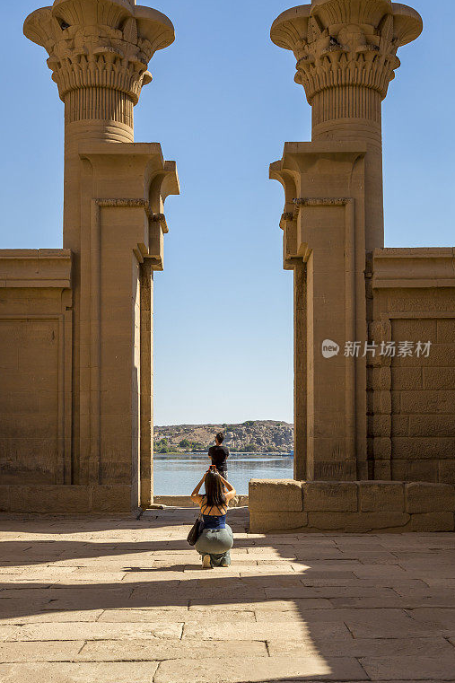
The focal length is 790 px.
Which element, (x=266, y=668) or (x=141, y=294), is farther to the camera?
(x=141, y=294)

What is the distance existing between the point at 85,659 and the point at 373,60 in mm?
14027

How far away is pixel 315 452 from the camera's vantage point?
584 inches

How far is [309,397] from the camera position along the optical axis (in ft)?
52.2

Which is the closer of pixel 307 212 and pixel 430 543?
pixel 430 543

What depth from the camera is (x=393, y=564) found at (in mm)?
9105

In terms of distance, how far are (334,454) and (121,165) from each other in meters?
6.89

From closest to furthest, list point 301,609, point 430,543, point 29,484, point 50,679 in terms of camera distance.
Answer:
point 50,679 → point 301,609 → point 430,543 → point 29,484

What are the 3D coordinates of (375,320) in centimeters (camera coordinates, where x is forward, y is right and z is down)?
(1521, 283, -39)

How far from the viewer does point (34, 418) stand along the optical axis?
599 inches

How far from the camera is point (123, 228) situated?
1538 cm

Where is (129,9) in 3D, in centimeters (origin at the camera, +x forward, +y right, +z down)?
(1603, -197, -668)

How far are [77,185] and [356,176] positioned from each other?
551 centimetres

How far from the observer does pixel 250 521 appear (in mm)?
12229

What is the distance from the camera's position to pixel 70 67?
52.7 ft

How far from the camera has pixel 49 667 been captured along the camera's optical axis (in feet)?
16.0

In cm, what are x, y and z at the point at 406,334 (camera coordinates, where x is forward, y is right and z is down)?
(1518, 343, -14)

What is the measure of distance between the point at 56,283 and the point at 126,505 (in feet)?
14.5

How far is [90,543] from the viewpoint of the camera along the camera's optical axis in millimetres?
11093

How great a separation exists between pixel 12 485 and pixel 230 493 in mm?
7175

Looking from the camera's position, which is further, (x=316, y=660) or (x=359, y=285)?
(x=359, y=285)

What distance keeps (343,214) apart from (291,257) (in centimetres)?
156

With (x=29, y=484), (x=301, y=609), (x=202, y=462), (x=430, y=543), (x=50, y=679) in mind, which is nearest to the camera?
(x=50, y=679)
